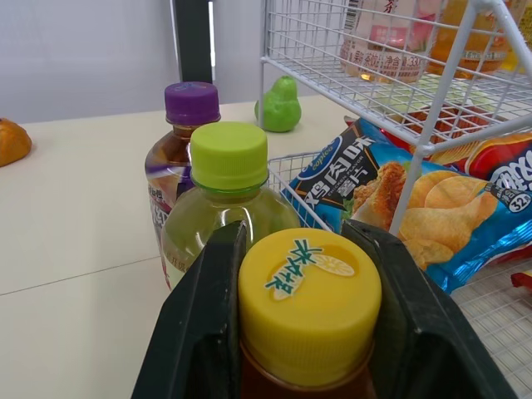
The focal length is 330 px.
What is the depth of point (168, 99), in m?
0.174
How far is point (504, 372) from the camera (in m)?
0.204
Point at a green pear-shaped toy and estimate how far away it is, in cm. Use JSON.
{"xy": [278, 105], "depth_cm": 50.7}
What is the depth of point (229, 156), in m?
0.115
